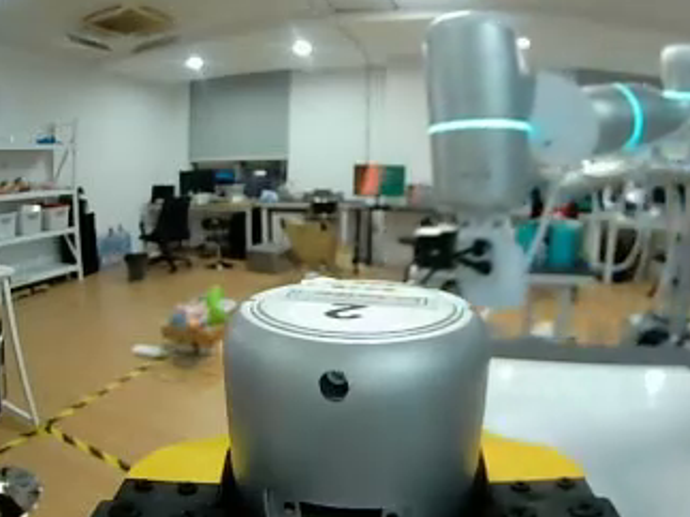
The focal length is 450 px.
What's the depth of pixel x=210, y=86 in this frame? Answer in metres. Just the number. 5.666
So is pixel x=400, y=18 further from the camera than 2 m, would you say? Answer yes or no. yes
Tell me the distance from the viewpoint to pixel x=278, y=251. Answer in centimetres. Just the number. 486.1
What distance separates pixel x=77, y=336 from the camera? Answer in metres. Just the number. 2.800
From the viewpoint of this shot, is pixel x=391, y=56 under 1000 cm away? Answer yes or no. yes
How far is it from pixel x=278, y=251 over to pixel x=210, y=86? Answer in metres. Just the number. 2.642
